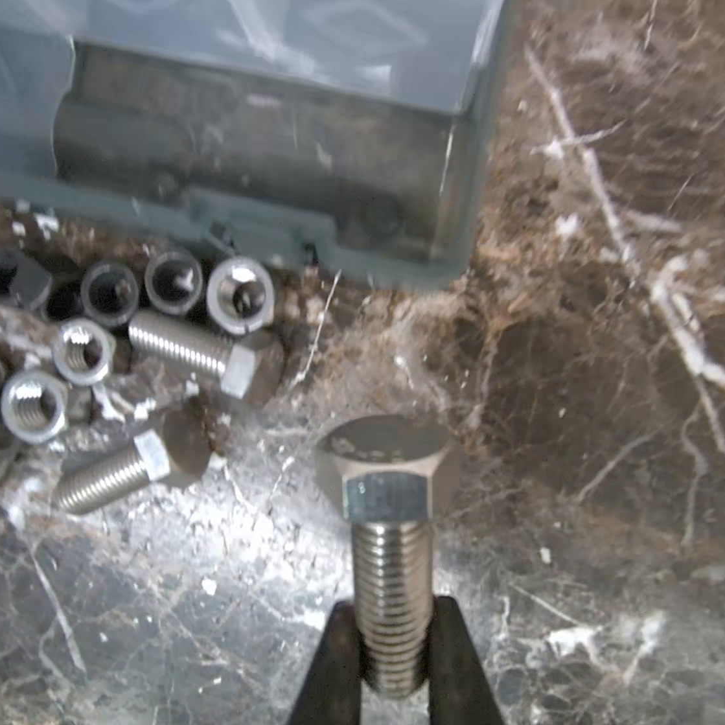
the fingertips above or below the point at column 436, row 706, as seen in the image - Above.
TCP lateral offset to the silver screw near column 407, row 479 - Right by 0.3 cm.
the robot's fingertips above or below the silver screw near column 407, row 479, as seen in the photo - Below.
